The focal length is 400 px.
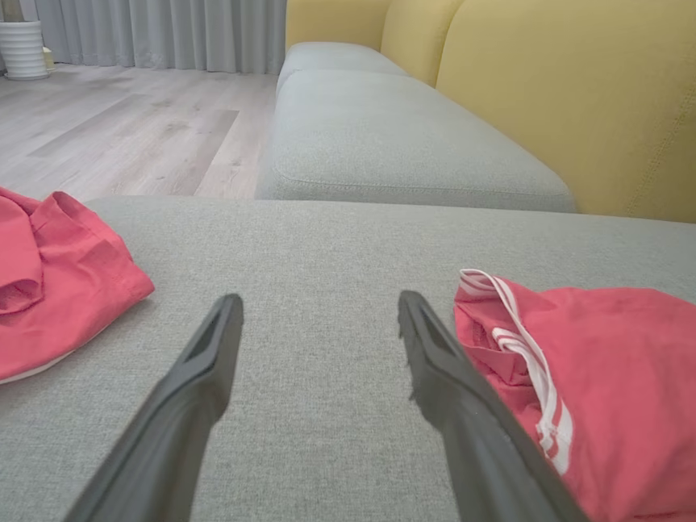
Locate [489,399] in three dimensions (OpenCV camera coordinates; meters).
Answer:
(0.026, 0.025, 0.072)

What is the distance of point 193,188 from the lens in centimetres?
135.7

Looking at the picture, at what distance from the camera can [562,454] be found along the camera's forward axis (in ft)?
0.576

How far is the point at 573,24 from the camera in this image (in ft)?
2.708

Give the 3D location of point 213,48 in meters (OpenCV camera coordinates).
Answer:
(-1.163, -1.838, 3.333)

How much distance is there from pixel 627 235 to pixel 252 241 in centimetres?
42.2

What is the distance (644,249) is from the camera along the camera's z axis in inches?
17.27

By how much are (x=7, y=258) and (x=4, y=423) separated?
130mm

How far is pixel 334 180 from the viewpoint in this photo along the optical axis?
64.6 centimetres

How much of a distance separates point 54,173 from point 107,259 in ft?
4.692

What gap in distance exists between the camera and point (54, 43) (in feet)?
10.276

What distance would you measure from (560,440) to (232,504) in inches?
6.14

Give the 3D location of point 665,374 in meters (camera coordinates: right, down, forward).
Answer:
(0.177, 0.064, 0.225)

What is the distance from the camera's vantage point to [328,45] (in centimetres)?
237.4

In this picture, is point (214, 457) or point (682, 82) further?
point (682, 82)

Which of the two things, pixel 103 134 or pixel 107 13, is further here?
pixel 107 13

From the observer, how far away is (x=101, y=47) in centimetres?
320.6

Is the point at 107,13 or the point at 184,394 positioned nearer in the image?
the point at 184,394

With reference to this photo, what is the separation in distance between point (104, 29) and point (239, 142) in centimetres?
245.3

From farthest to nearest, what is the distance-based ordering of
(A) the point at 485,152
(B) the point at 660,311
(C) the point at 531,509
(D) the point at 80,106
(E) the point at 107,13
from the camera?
(E) the point at 107,13, (D) the point at 80,106, (A) the point at 485,152, (B) the point at 660,311, (C) the point at 531,509

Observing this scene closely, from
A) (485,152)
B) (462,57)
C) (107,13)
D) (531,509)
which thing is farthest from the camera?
(107,13)

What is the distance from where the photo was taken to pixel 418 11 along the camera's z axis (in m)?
1.814

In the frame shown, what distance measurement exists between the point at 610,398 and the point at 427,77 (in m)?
1.688
